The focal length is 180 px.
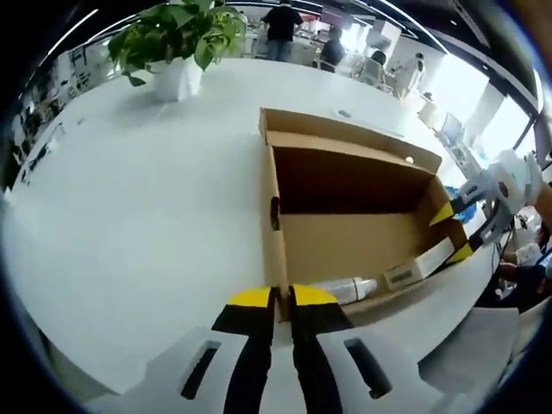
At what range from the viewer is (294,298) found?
0.090 metres

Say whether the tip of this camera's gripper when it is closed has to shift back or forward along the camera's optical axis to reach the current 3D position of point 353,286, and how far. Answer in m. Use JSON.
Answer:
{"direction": "forward", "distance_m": 0.042}

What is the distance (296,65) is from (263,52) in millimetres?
2075

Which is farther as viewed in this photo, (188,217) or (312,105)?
(312,105)

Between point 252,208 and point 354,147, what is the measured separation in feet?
0.789

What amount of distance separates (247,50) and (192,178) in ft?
10.608

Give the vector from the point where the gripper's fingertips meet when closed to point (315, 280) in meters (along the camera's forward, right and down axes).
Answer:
(0.066, 0.039, 0.035)

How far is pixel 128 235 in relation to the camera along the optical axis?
0.172 m

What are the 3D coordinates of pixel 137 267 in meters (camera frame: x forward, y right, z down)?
(0.155, -0.172, 0.074)

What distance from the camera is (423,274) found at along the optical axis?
0.490 ft

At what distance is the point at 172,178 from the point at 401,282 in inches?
13.61

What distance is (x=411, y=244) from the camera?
0.808ft

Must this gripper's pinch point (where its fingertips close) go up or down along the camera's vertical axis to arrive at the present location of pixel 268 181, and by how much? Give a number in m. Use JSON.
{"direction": "up", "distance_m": 0.071}

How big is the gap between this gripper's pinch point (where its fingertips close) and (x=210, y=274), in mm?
94

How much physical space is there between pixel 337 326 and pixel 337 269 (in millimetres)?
148

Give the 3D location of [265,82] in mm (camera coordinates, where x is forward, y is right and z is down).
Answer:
(502, -58, -406)

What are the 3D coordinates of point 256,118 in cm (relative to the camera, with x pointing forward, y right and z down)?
(35.4, -5.5, -18.4)

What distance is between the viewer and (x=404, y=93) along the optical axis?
2350 millimetres

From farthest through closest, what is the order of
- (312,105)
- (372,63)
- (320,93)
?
(372,63)
(320,93)
(312,105)

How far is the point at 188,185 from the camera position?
9.15 inches

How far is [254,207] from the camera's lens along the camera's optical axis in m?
0.234

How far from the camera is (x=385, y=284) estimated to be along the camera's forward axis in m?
0.199

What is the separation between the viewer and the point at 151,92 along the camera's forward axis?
0.390 metres

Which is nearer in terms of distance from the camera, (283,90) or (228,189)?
(228,189)

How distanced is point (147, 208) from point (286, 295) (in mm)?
217

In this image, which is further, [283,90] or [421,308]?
[283,90]

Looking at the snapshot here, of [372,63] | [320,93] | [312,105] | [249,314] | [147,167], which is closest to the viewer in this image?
[249,314]
